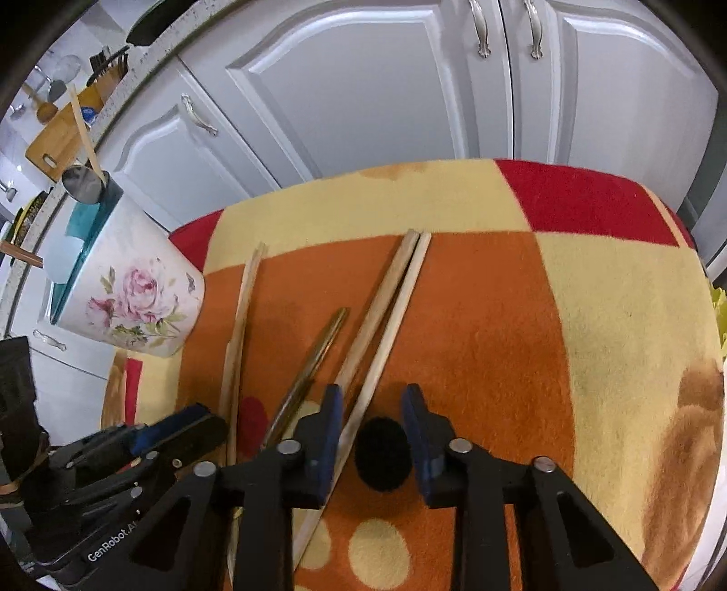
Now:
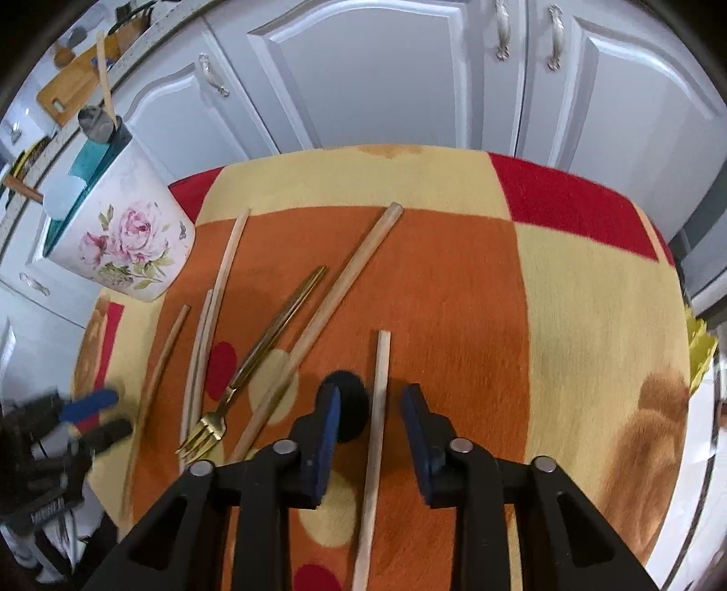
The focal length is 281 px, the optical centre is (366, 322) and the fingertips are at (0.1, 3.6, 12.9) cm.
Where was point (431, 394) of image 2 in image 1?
[475, 433]
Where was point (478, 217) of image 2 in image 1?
[498, 232]
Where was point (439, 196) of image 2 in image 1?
[454, 215]
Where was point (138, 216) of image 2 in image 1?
[142, 274]
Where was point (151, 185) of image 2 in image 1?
[151, 240]
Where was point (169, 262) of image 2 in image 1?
[181, 317]
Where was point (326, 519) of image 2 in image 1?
[379, 565]
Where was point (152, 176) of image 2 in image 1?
[150, 230]
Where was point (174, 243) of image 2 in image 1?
[183, 298]
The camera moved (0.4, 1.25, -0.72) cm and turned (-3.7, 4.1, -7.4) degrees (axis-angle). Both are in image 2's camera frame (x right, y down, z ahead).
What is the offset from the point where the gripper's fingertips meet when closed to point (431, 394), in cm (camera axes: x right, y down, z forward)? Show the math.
Match in image 1: (475, 433)
Lens distortion: too large to triangulate
Depth ≈ 12.3 cm
Right of the camera ≈ 3.0 cm
Down from the camera ≈ 3.3 cm
From the fingertips = (right, down, depth) − fingertips = (3.0, 3.3, 12.3) − (0.1, 3.6, 12.9) = (2.9, -0.3, -0.6) cm
If I closed now, would that point be between the fingertips? maybe
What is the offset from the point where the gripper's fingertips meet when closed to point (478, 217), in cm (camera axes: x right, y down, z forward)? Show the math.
Match in image 1: (498, 232)
Lens distortion: too large to triangulate
Depth ≈ 15.0 cm
Right of the camera ≈ 6.7 cm
Down from the camera ≈ -6.3 cm
From the fingertips = (right, down, depth) − fingertips = (6.7, -6.3, 15.0) − (0.1, 3.6, 12.9) = (6.6, -9.9, 2.1) cm
If I closed now, would that point be between the fingertips? no
